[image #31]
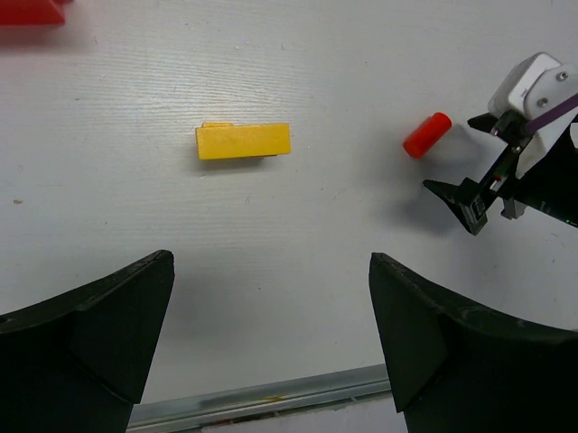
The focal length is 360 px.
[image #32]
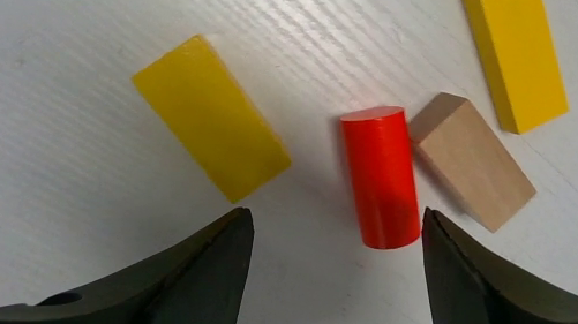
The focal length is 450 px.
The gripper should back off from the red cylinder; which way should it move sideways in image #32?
left
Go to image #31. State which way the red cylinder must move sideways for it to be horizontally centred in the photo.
left
